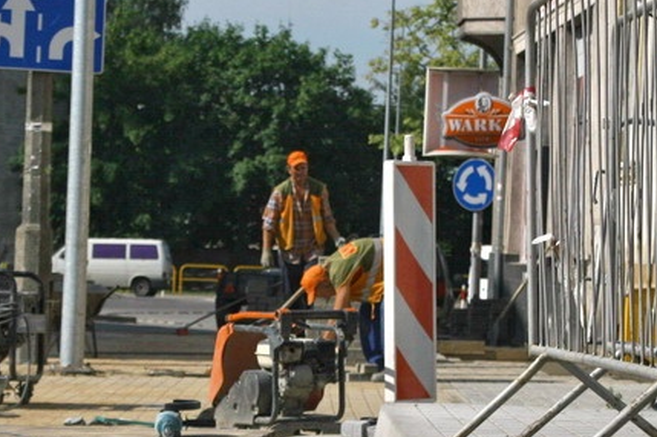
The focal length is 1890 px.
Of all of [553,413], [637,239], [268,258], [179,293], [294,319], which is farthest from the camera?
[179,293]

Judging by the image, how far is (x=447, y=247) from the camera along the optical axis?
234 ft

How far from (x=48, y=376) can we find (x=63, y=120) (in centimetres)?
5772

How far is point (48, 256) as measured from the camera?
19016mm

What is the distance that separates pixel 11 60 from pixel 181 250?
58.8m

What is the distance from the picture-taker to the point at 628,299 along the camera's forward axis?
19.8ft

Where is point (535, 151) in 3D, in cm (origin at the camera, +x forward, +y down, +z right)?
(707, -25, 77)

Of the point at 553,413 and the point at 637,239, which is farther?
the point at 553,413

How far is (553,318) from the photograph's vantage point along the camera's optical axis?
691 cm

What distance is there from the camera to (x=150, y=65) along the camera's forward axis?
77.1 metres

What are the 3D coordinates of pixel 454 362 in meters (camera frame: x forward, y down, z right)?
(20.00, 1.52, 1.33)

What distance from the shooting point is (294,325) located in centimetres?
1198

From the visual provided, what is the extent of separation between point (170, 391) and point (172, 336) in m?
8.61

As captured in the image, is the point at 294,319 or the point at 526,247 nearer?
the point at 526,247

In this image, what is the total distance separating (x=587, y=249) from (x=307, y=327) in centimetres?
597

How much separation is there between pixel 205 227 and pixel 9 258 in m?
8.10

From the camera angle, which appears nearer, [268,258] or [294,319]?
[294,319]

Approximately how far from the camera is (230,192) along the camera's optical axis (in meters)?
76.1

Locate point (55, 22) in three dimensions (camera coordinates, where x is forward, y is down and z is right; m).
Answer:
(18.05, -1.87, -2.61)

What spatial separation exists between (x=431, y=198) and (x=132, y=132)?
65264 millimetres

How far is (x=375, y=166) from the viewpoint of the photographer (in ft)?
253

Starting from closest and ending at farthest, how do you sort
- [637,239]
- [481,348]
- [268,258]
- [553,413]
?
[637,239] → [553,413] → [268,258] → [481,348]

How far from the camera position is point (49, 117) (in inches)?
757
